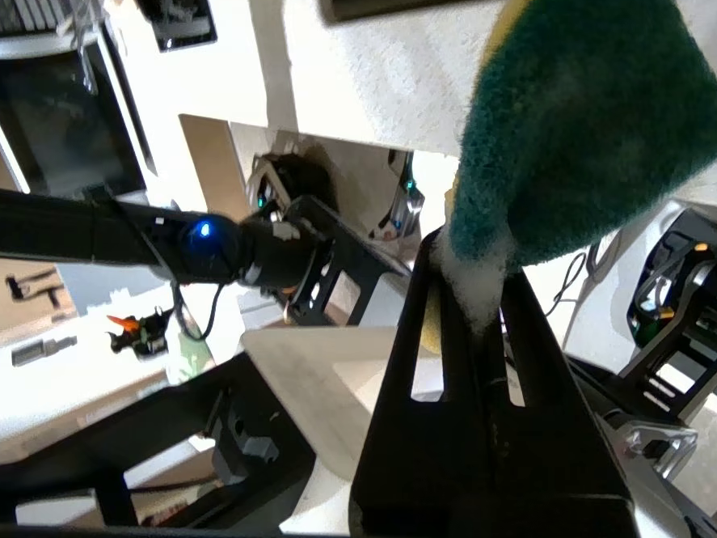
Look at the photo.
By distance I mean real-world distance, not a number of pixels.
Measured point to point, pixel (x=622, y=362) and pixel (x=56, y=76) are 1.386 m apart.
The distance from the camera to pixel (x=56, y=76) is 1.212 m.
The distance from the camera to pixel (x=622, y=362) is 1.062 m.
Pixel (x=108, y=128) appears at a camera distance of 1.322 m.
The distance separating pixel (x=451, y=59) and pixel (x=111, y=65) is roughly 1.173 m.
As the crow flies, pixel (x=672, y=283) to pixel (x=108, y=128) is 1.313 m.
As for pixel (x=451, y=59) and pixel (x=672, y=283), the farther away is pixel (x=672, y=283).
